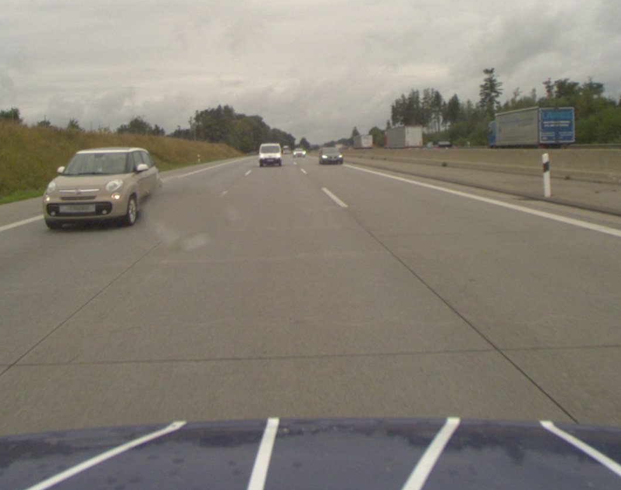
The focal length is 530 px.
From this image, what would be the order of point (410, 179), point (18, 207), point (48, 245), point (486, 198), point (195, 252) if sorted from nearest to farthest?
1. point (195, 252)
2. point (48, 245)
3. point (486, 198)
4. point (18, 207)
5. point (410, 179)

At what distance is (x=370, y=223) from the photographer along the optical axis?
11.1 meters

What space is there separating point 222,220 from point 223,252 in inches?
145

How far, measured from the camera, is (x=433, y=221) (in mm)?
11149

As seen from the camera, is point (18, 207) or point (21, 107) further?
point (21, 107)

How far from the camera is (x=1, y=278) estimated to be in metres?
7.19

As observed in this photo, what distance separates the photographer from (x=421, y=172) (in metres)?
26.5

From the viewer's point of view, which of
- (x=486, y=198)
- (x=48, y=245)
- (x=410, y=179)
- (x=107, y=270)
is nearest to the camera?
(x=107, y=270)

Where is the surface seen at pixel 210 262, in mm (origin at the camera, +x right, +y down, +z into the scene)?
(-1506, 231, 7874)

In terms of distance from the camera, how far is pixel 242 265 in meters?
7.60

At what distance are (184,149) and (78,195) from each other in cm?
6895

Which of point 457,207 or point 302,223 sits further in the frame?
point 457,207

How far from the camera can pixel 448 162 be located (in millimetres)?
27800

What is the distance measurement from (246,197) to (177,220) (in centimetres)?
483

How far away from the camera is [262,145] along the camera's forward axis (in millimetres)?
43678

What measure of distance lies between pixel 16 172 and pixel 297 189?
50.5 feet

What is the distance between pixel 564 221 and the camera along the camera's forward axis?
1087 centimetres

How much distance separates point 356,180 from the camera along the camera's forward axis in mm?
23354

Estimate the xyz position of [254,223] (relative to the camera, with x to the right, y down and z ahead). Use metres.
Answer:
(-1.30, -0.51, 11.76)

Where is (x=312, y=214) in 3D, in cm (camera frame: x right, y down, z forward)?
(-2, -78, 1279)

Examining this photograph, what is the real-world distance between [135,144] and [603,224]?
160 feet

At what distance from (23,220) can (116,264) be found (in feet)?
22.1

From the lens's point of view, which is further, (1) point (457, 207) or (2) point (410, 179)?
(2) point (410, 179)
